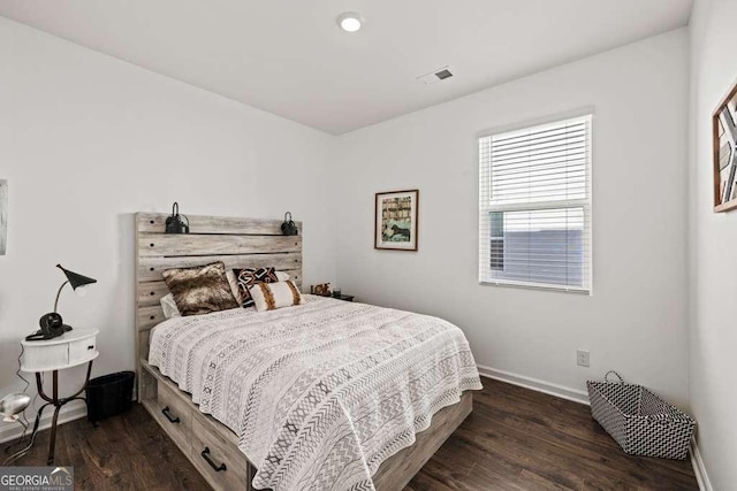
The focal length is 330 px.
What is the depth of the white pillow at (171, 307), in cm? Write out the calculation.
Edge pixels: (164, 295), (174, 317)
Actual span ≈ 19.6 cm
Span in pixels = √((174 - 164)² + (317 - 295)²) = 24 px
Depth = focal length × actual span / span in pixels = 330 × 19.6 / 24 = 269.5 cm
